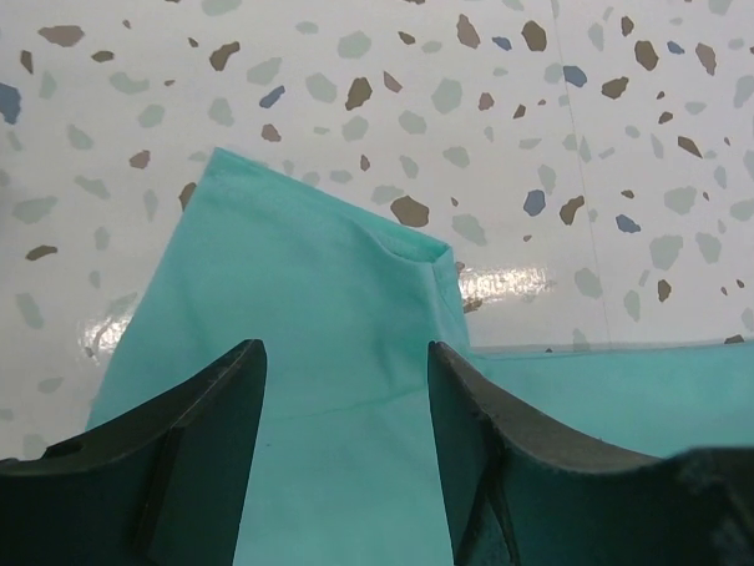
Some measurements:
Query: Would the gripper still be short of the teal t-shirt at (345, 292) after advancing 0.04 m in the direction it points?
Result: yep
